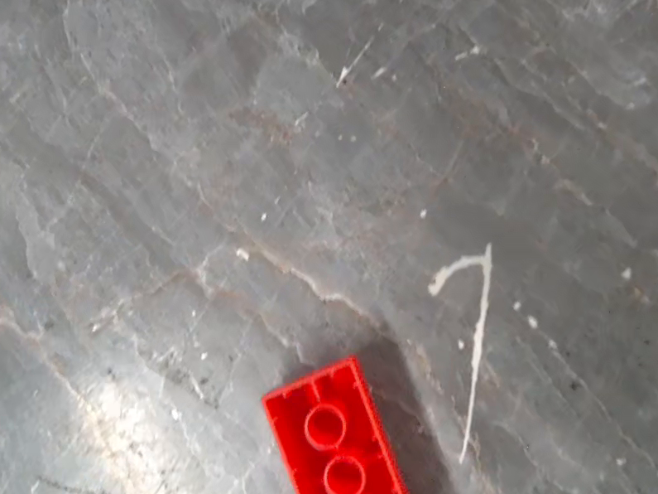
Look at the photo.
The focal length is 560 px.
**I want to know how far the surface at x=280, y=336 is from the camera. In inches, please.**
7.7 inches

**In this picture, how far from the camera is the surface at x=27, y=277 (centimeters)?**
20.7 centimeters

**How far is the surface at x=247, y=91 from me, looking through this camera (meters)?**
0.202 meters

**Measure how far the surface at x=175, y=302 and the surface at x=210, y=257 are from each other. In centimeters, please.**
2.0 centimeters

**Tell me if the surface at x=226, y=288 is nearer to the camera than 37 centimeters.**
yes

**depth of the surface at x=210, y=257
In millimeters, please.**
200 millimeters

